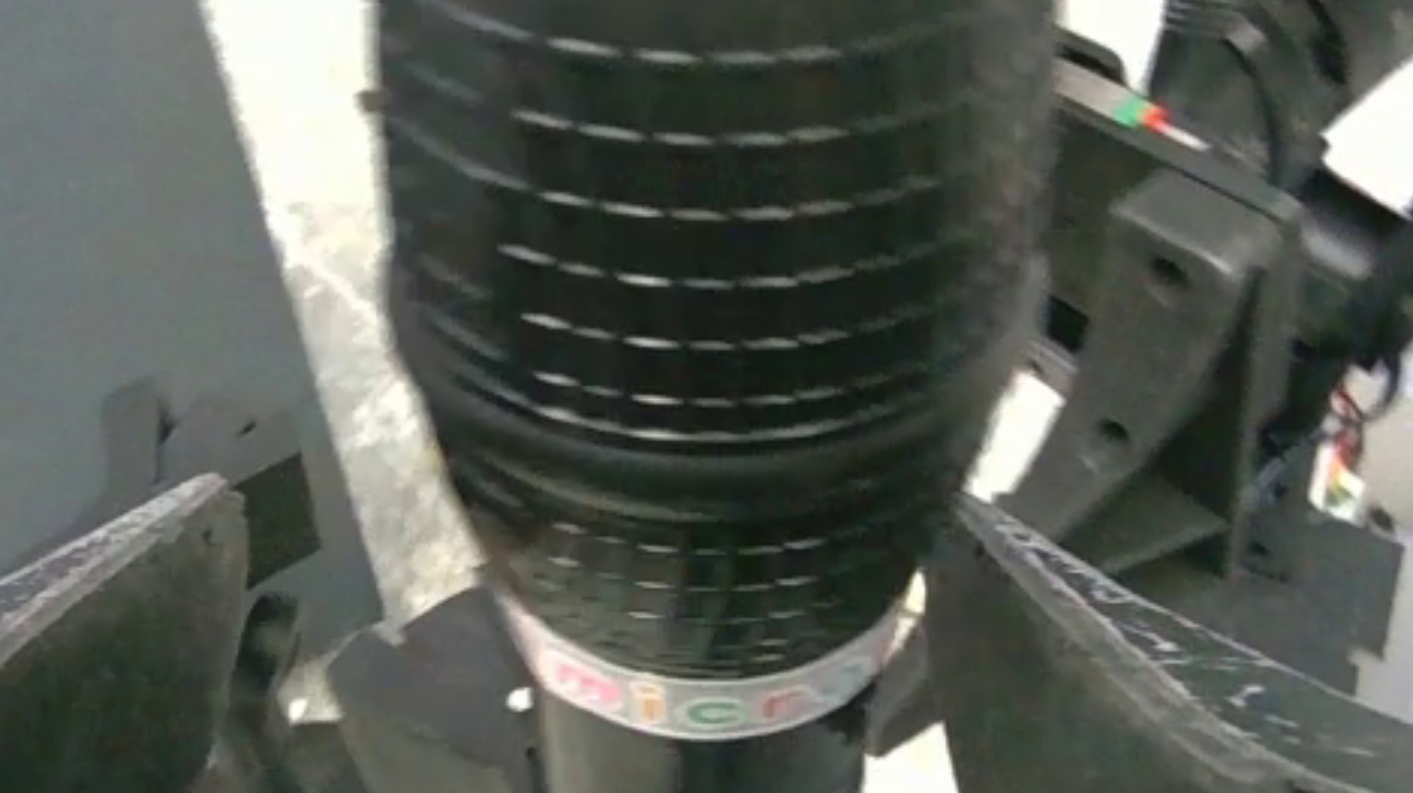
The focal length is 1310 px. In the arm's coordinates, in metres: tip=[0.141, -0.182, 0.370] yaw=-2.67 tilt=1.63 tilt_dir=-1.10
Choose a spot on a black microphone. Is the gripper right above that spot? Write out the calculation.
Black microphone: at (706, 140)
Going straight down, the gripper lands at: (585, 510)
Offset right in the picture ≈ 0.009 m
Offset up in the picture ≈ -0.025 m, after correcting for the viewing angle (in raw pixels, the point is above the landing spot)
Picture right, in the arm's axes = (cos(yaw), sin(yaw)) = (cos(-2.67), sin(-2.67)) = (-0.891, -0.454)
Picture up, in the arm's axes = (-sin(yaw), cos(yaw)) = (0.454, -0.891)
Move = offset right × picture right + offset up × picture up = 0.009 × (-0.891, -0.454) + (-0.025) × (0.454, -0.891) = (-0.019, 0.018) m
Goal = tip + move = (0.141, -0.182) + (-0.019, 0.018) = (0.122, -0.164) m
Distance to move = √((-0.019)² + 0.018²) = 0.026 m
Lined up (within 0.02 m)? 0.026 ≥ 0.02, so no
